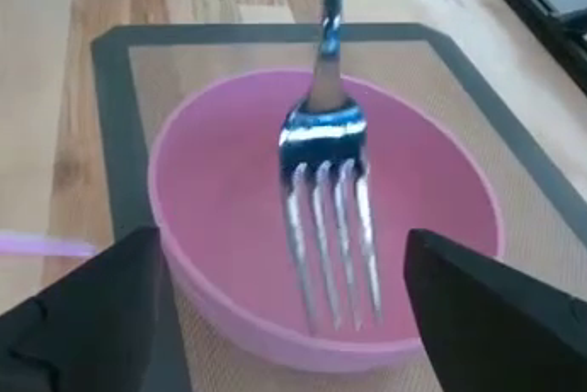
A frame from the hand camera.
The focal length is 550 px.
The sideways correction needed to align the end effector with the pink bowl located at (232, 188) is 0.011m left.
The depth of the pink bowl located at (232, 188) is 0.276m.
